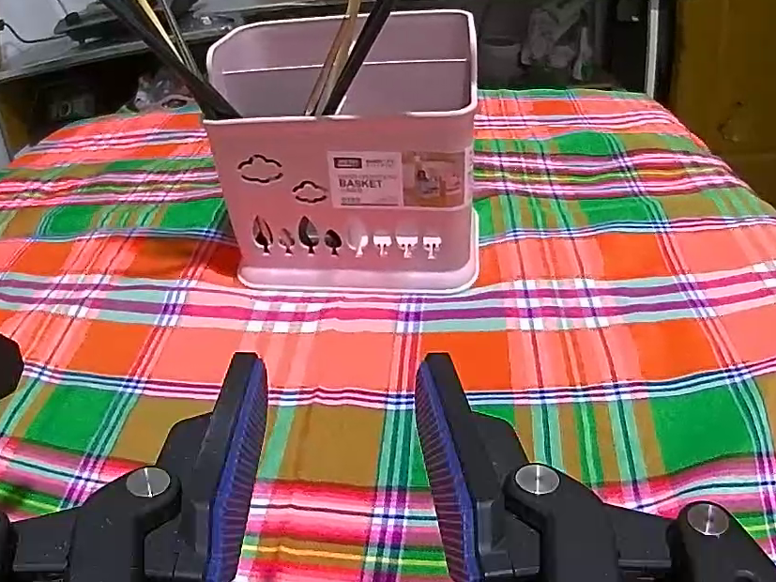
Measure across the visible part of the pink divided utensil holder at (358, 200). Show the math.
True span ≈ 13.7 cm
Opposite edges: (212, 151), (471, 151)
Span in the image = 471 - 212 = 259 px
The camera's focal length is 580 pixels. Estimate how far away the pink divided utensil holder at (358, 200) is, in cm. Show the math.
Distance from the camera = focal length · true span / span in the image = 580 · 13.7 / 259 = 30.7 cm
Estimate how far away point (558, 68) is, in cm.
154.7
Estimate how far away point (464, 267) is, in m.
0.324
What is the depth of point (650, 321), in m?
0.270
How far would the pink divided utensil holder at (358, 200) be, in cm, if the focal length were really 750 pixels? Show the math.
Distance from the camera = focal length · true span / span in the image = 750 · 13.7 / 259 = 39.7 cm
